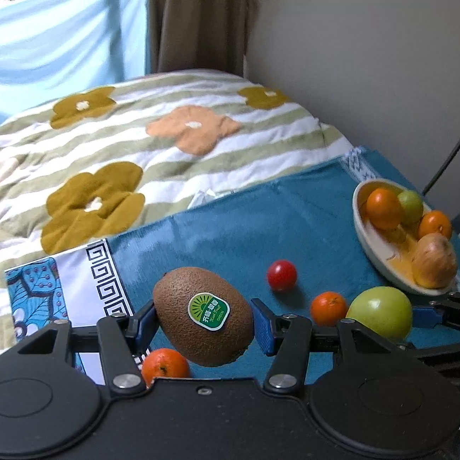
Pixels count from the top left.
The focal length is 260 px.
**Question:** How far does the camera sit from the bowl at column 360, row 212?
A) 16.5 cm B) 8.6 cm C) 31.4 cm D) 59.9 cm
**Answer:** C)

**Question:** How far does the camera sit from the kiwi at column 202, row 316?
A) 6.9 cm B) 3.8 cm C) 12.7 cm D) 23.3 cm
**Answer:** C)

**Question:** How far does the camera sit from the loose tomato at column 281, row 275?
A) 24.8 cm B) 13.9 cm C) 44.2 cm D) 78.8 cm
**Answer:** A)

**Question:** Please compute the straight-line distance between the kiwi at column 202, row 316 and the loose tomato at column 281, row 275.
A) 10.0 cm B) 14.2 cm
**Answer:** B)

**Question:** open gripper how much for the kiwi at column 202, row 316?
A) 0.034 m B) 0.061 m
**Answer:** B)

